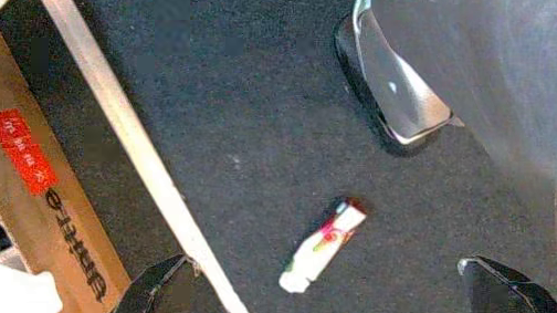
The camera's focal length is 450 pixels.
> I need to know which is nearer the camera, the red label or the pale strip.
the red label
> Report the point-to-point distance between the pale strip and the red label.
145mm
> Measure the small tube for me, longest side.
161mm
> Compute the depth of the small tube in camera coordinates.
614mm
